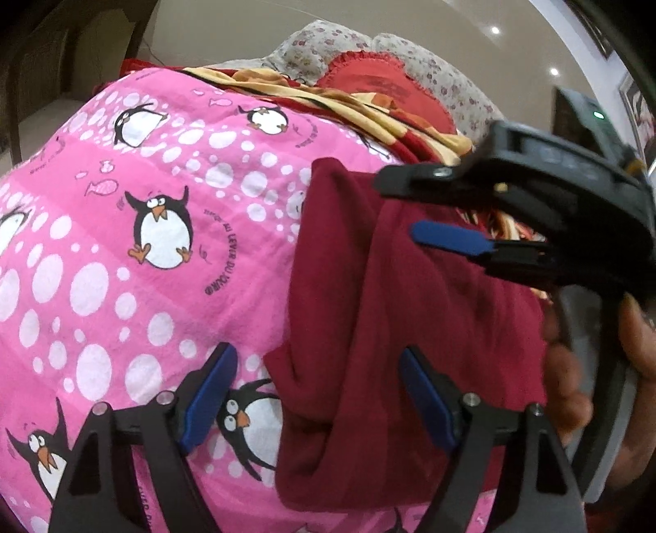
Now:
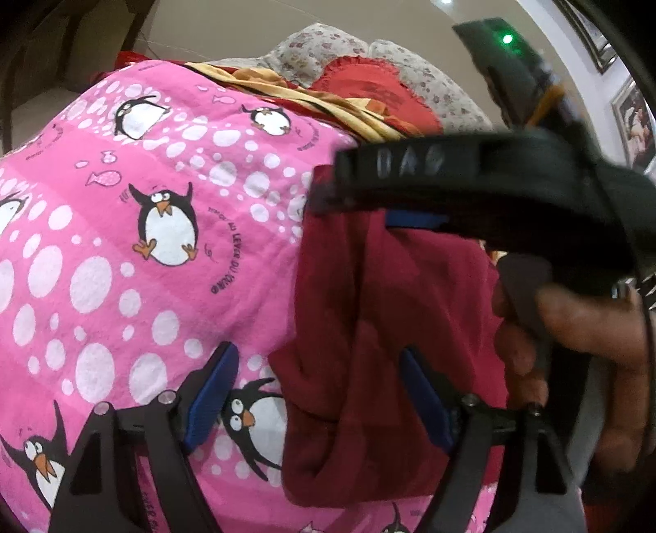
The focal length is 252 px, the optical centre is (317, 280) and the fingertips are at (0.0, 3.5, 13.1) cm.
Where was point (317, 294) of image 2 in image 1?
[315, 293]
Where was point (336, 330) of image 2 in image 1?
[334, 329]
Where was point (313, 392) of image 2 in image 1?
[307, 393]
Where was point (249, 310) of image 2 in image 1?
[244, 310]
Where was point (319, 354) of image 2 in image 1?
[315, 356]
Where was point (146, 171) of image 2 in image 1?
[143, 178]
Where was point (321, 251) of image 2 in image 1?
[320, 249]
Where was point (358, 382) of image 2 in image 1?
[357, 386]
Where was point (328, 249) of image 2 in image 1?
[327, 246]
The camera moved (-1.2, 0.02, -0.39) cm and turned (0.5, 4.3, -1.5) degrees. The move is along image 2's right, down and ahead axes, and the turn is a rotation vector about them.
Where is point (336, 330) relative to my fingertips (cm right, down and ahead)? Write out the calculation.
Match in image 1: (334, 329)
Lens distortion: small
Without the rotation = (334, 329) rotated by (-0.5, -4.3, 1.5) degrees = (314, 331)
Disparity in x = 314 - 336 = -22 px
Pixels from centre = 314 - 317 = -3 px
Depth = (focal length * move right - pixels from centre * move ahead) / disparity = (252 * (-1.2) - (-3) * (-0.39)) / (-22) = (-302.4 - 1.17) / (-22) = -303.57 / (-22) = 13.8 cm
Right of the camera = (x - centre x) * depth / focal length = (336 - 317) * 13.8 / 252 = 1.0 cm
Down from the camera = (y - centre y) * depth / focal length = (330 - 280) * 13.8 / 252 = 2.7 cm
From the fingertips = (right, down, depth) - fingertips = (1.0, 2.7, 13.8) - (0.0, 3.5, 13.1) = (1.0, -0.8, 0.7) cm
Between the fingers? maybe
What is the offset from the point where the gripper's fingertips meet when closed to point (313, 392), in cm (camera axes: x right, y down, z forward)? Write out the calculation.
Match in image 1: (307, 393)
Lens distortion: small
Without the rotation = (307, 393) rotated by (-0.5, -4.3, 1.5) degrees = (285, 396)
Disparity in x = 285 - 313 = -28 px
Pixels from centre = 285 - 317 = -32 px
Depth = (focal length * move right - pixels from centre * move ahead) / disparity = (252 * (-1.2) - (-32) * (-0.39)) / (-28) = (-302.4 - 12.48) / (-28) = -314.88 / (-28) = 11.2 cm
Right of the camera: about -0.2 cm
Down from the camera: about 5.3 cm
From the fingertips = (right, down, depth) - fingertips = (-0.2, 5.3, 11.2) - (0.0, 3.5, 13.1) = (-0.2, 1.8, -1.9) cm
Between the fingers? maybe
